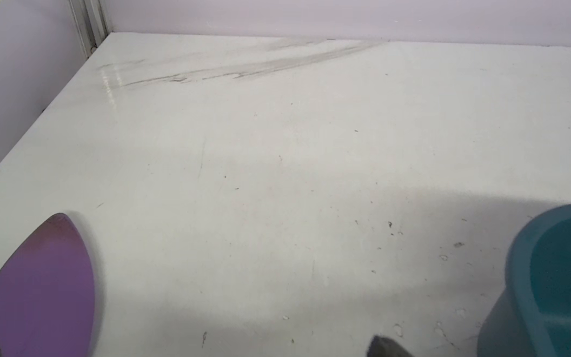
Question: Q: distance between the surface at (279, 340) and the surface at (387, 230), in mm? A rough figure will do. Format: JSON
Answer: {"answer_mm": 92}

Question: Depth of the surface at (387, 230) from the viewer, in mm? A rough figure will do. Format: JSON
Answer: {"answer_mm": 242}

Question: Give the depth of the surface at (400, 264) relative to the camera. [mm] A rough figure will do. Format: JSON
Answer: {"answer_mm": 226}

Question: depth from camera for the surface at (532, 165)
[mm] A rough figure will do. Format: JSON
Answer: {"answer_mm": 290}

Question: which one closer to camera, the surface at (279, 340) or the surface at (192, 115)? Format: JSON
Answer: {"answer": "surface at (279, 340)"}

Question: Depth of the surface at (569, 324) from the viewer, in mm? A rough figure will do. Format: JSON
Answer: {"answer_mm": 207}

